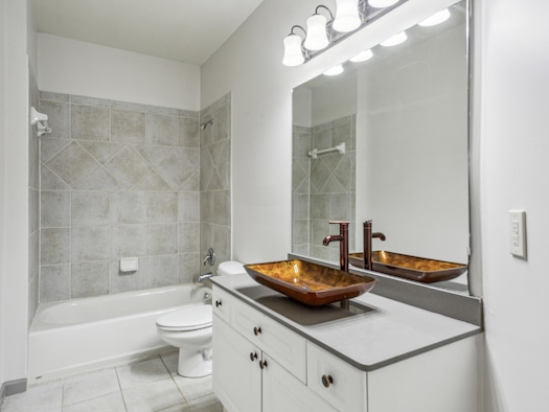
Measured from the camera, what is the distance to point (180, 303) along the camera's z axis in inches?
125

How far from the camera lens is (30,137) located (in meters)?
2.14

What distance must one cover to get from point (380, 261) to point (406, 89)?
0.79 meters

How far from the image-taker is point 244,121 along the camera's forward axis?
8.56ft

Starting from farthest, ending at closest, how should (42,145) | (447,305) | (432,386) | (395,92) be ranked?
1. (42,145)
2. (395,92)
3. (447,305)
4. (432,386)

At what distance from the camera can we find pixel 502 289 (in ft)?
3.35

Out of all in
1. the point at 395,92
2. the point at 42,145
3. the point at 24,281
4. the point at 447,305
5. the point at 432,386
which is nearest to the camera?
the point at 432,386

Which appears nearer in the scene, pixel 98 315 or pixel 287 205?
pixel 287 205

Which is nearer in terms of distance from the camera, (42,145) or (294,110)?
(294,110)

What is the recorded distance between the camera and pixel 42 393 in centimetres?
200

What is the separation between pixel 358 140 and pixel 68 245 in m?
2.66

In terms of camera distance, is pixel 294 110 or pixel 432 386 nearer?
pixel 432 386

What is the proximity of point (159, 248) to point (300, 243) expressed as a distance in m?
1.82

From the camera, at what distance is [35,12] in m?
2.39

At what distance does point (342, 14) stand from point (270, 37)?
3.01 ft

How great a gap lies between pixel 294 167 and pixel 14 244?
6.21 ft

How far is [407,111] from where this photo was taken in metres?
1.45

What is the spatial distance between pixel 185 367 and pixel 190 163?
2007 millimetres

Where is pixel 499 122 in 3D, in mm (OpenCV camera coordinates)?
(687, -255, 1027)

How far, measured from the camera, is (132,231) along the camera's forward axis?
3.11 metres

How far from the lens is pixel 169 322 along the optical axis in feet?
7.15

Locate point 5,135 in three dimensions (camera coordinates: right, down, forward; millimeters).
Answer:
(-1730, -455, 1968)

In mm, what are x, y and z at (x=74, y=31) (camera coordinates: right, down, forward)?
(-1731, -1508, 2678)
